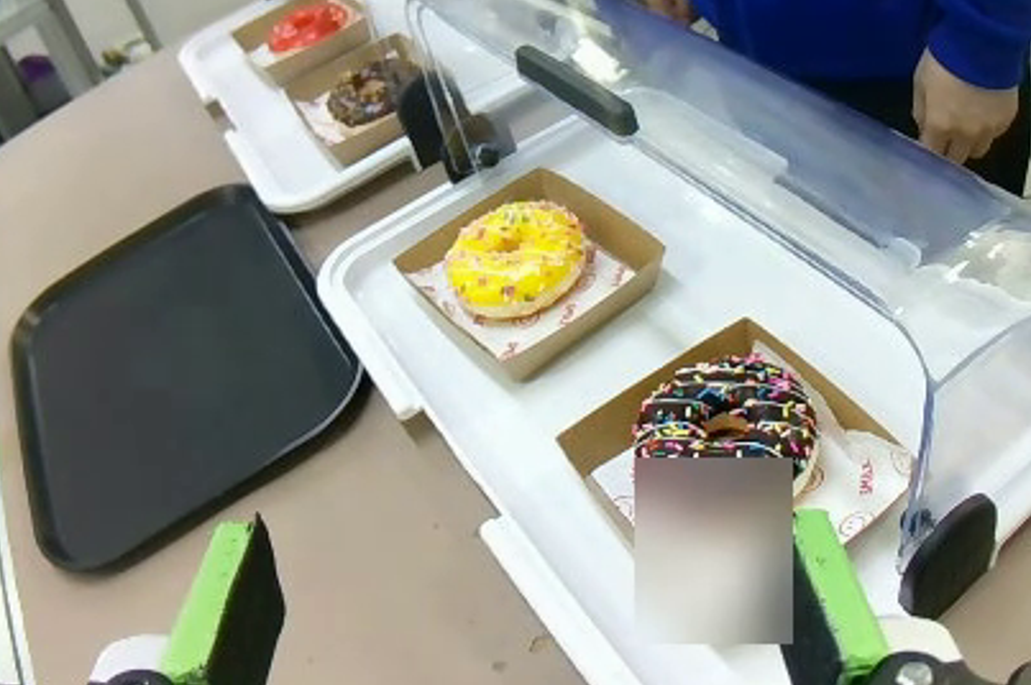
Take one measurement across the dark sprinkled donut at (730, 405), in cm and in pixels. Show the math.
True size ≈ 9.1 cm
Edge pixels: (642, 399), (818, 416)
Size in the image = √((818 − 642)² + (416 − 399)²) = 177 px
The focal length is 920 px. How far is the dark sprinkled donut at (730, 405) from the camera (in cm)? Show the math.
Distance = focal length × true size ÷ size in the image = 920 × 9.1 ÷ 177 = 47.3 cm
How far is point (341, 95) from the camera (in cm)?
81.3
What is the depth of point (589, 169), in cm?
69.4
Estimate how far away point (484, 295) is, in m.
0.575
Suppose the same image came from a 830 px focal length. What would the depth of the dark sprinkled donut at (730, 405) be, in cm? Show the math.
Distance = focal length × true size ÷ size in the image = 830 × 9.1 ÷ 177 = 42.7 cm
